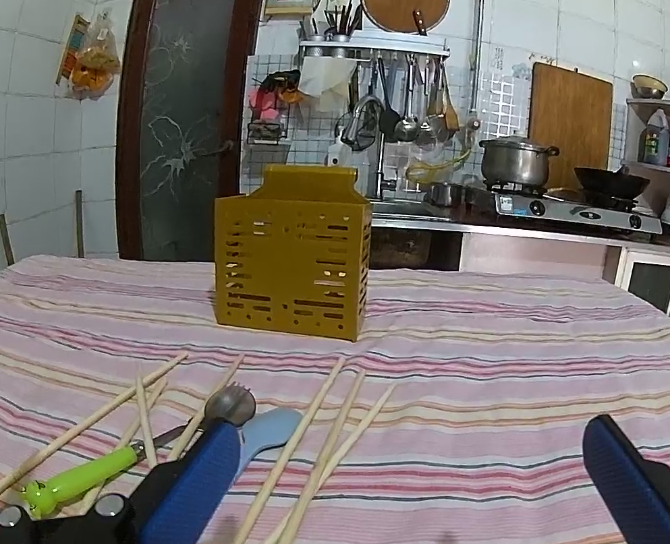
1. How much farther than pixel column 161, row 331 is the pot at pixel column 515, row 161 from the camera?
Approximately 86.8 cm.
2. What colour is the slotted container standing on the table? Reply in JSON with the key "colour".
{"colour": "yellow"}
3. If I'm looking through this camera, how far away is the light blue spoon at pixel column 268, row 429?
25.7 cm or so.
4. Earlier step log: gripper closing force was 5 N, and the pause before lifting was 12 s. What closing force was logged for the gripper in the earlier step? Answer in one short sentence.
The logged closing force was 5 N.
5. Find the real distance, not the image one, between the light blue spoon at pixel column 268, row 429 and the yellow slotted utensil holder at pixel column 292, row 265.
Close to 18.0 cm.
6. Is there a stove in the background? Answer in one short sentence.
Yes, there is a stove in the background.
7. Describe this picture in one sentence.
A robot gripper's view of a kitchen shows chopsticks and spoon-like utensils lying on a striped cloth in front of a slotted container, with a stove and hanging utensils in the background.
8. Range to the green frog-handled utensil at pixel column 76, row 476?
Somewhere near 18.0 cm.
